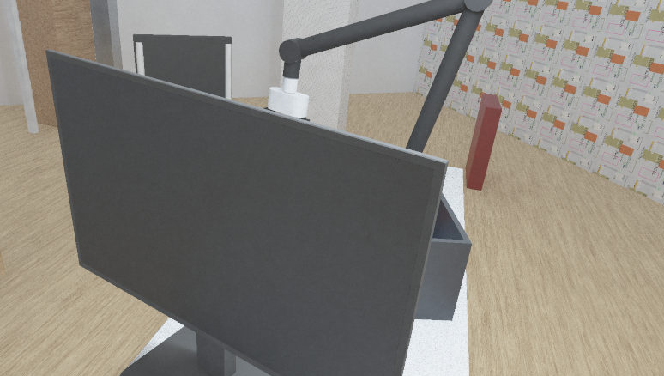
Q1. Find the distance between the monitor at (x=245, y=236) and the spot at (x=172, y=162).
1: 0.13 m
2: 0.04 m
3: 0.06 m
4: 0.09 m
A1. 1

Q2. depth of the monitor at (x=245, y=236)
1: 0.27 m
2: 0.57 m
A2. 2

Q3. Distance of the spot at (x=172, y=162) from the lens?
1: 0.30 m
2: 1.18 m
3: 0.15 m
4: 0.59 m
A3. 4

